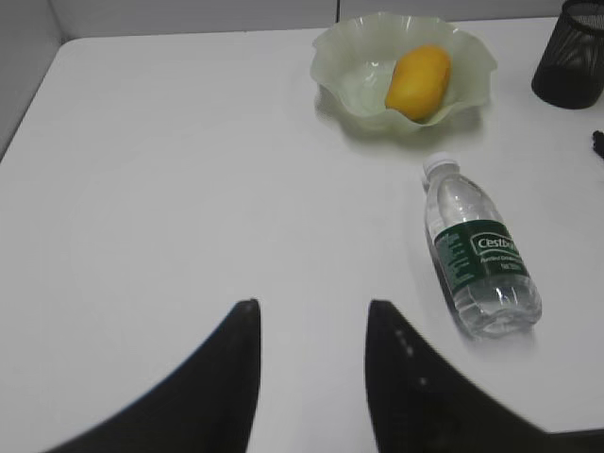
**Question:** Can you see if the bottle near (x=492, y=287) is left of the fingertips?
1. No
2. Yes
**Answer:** 1

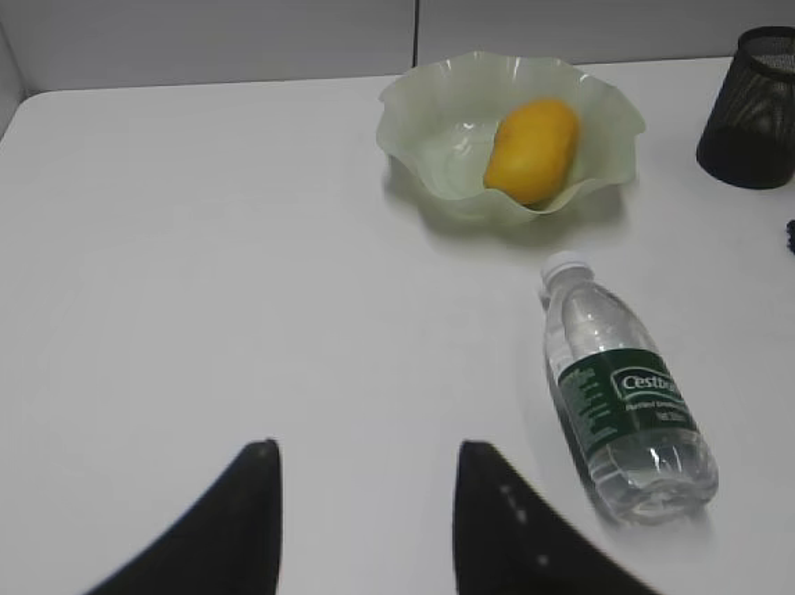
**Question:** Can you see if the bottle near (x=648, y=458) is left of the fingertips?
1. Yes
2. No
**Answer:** 2

